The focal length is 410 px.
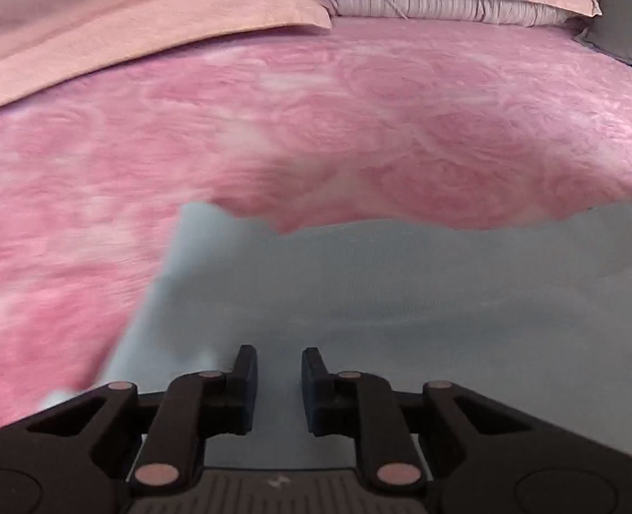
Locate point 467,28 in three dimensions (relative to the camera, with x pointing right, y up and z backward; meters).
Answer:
(0.273, 0.396, -0.611)

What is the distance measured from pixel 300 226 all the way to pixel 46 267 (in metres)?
0.168

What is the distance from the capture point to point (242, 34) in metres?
0.513

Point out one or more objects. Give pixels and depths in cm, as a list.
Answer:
- pink patterned bedspread [119,212]: 26.5 cm
- pale blue garment [452,290]: 19.8 cm

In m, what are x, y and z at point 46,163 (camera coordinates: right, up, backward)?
(-0.243, 0.087, -0.313)

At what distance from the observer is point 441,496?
0.179 ft

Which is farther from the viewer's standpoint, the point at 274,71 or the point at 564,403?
the point at 274,71

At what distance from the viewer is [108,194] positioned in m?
0.280

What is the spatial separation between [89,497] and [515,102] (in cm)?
49.7

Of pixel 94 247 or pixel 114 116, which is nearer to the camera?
pixel 94 247

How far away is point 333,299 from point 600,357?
0.145m

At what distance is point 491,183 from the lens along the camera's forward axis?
300 millimetres

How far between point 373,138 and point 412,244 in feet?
0.484

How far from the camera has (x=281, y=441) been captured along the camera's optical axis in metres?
0.141

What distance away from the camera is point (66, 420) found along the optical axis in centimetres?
7.2

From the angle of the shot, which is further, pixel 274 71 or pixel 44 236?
pixel 274 71

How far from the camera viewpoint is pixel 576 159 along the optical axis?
1.100ft

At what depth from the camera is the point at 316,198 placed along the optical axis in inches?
11.00
